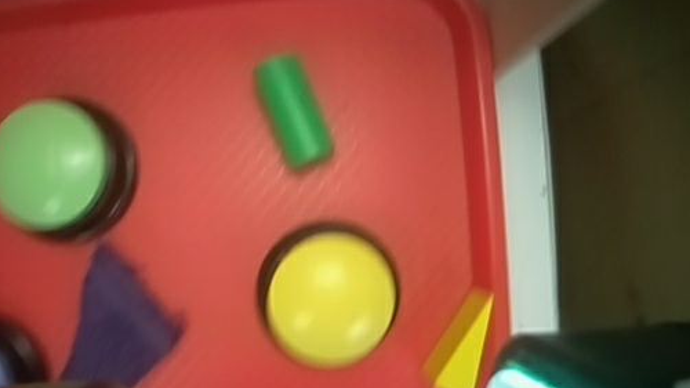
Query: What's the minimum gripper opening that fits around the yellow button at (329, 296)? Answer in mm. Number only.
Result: 79
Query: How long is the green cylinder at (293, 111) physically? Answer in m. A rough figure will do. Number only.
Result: 0.06
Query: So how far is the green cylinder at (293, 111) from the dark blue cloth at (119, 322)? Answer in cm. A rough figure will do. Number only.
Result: 16
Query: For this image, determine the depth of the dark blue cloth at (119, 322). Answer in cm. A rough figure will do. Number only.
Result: 27
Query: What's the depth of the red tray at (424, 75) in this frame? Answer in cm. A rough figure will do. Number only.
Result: 28
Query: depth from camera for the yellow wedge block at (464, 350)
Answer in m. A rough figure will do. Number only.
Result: 0.26
